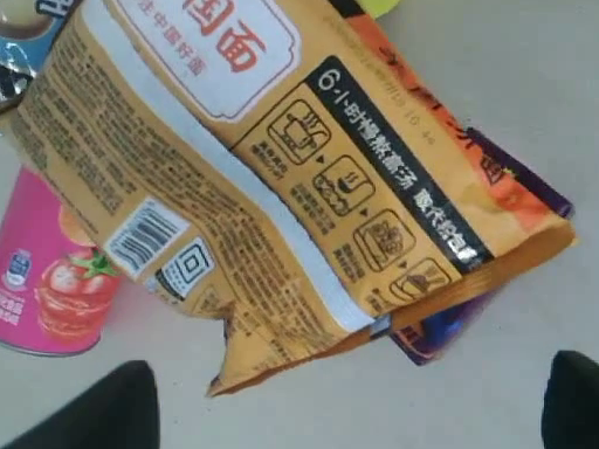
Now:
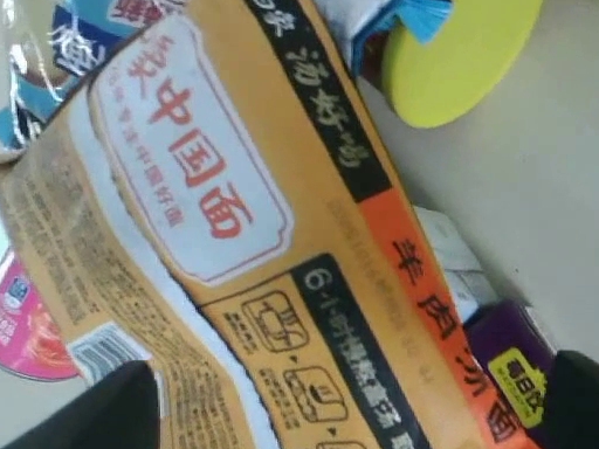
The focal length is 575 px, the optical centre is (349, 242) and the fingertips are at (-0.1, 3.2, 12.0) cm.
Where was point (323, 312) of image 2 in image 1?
[338, 106]
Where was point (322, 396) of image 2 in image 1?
[349, 185]
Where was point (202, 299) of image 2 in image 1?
[231, 139]
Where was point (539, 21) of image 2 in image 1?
out of view
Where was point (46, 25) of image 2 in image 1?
out of view
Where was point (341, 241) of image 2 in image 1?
[341, 44]
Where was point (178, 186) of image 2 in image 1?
[195, 38]
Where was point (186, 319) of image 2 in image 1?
[219, 166]
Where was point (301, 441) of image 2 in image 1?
[338, 238]
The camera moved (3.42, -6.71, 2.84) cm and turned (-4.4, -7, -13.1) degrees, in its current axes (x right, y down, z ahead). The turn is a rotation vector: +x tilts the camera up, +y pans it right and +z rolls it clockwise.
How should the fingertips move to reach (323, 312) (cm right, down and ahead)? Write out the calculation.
In image 1: (338, 106)
Lens distortion: small
With the camera's turn undone = (338, 106) rotated by (4.4, 7, 13.1) degrees = (446, 67)
Disparity in y = 67 - 312 = -245 px
Pixels from centre = 67 - 242 = -175 px
Depth = (focal length * move down - pixels from centre * move ahead) / disparity = (575 * (-6.71) - (-175) * 2.84) / (-245) = (-3858.25 - (-497)) / (-245) = -3361.25 / (-245) = 13.7 cm
Right of the camera = (x - centre x) * depth / focal length = (323 - 349) * 13.7 / 575 = -0.6 cm
Down from the camera = (y - centre y) * depth / focal length = (312 - 242) * 13.7 / 575 = 1.7 cm
Offset = (right, down, depth) - fingertips = (-0.6, 1.7, 13.7) - (-0.1, 3.2, 12.0) = (-0.5, -1.5, 1.7) cm
Is that point where the fingertips would close? no
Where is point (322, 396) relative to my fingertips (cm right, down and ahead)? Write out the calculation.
In image 1: (349, 185)
Lens distortion: small
With the camera's turn undone = (349, 185) rotated by (4.4, 7, 13.1) degrees = (438, 149)
Disparity in y = 149 - 396 = -247 px
Pixels from centre = 149 - 242 = -93 px
Depth = (focal length * move down - pixels from centre * move ahead) / disparity = (575 * (-6.71) - (-93) * 2.84) / (-247) = (-3858.25 - (-264.12)) / (-247) = -3594.13 / (-247) = 14.6 cm
Right of the camera = (x - centre x) * depth / focal length = (322 - 349) * 14.6 / 575 = -0.7 cm
Down from the camera = (y - centre y) * depth / focal length = (396 - 242) * 14.6 / 575 = 3.9 cm
Offset = (right, down, depth) - fingertips = (-0.7, 3.9, 14.6) - (-0.1, 3.2, 12.0) = (-0.6, 0.7, 2.6) cm
Is that point where the fingertips would close? no
